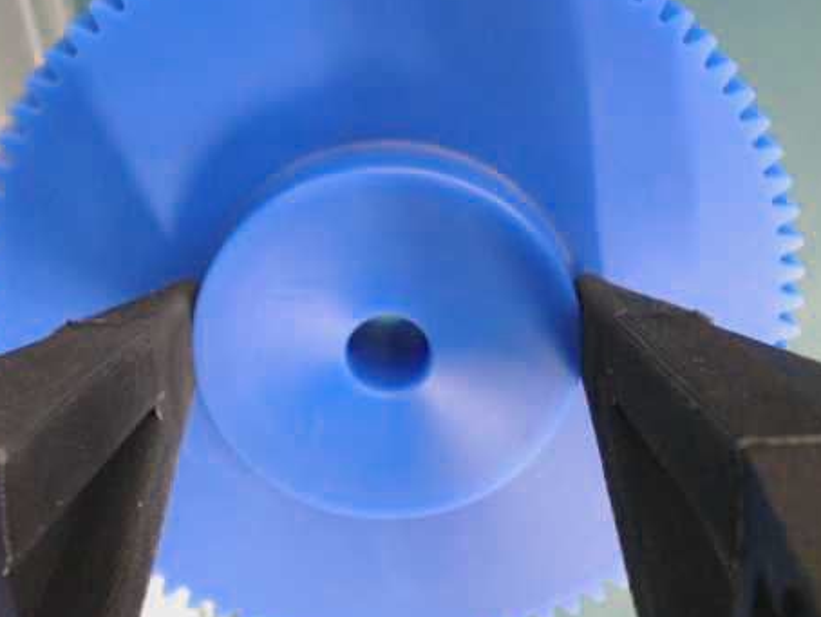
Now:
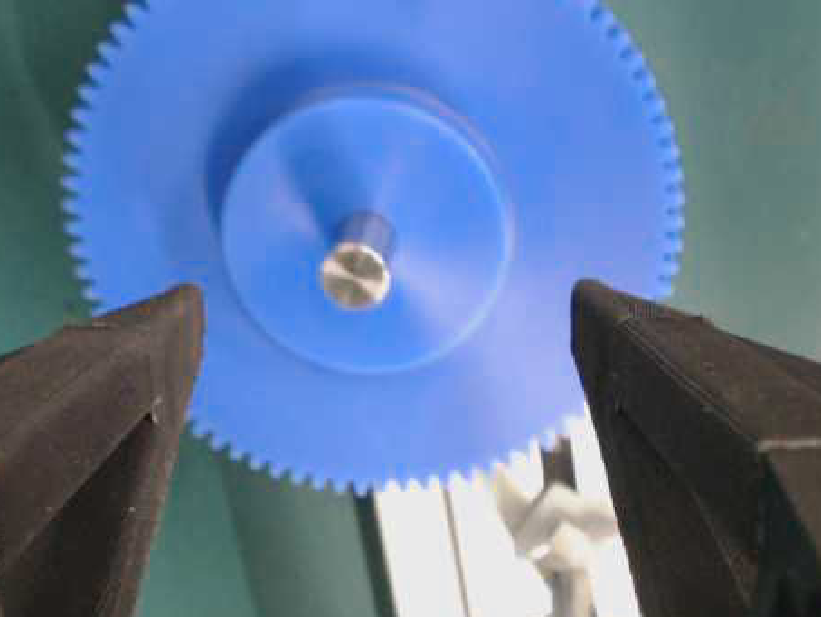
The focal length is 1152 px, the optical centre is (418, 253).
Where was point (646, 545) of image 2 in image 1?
on the gripper
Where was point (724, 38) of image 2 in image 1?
out of view
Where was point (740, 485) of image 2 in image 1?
on the gripper
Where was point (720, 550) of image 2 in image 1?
on the gripper
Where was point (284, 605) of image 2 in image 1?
out of view
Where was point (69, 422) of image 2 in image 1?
on the gripper
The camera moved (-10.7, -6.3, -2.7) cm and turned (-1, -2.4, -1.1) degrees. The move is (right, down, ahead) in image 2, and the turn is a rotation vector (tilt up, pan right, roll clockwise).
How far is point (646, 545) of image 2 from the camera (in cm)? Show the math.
In image 1: it moves with the camera, so can't triangulate
Depth by eye ≈ 13.2 cm
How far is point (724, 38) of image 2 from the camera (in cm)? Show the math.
In image 1: out of view, so can't triangulate
Depth by eye ≈ 26.2 cm
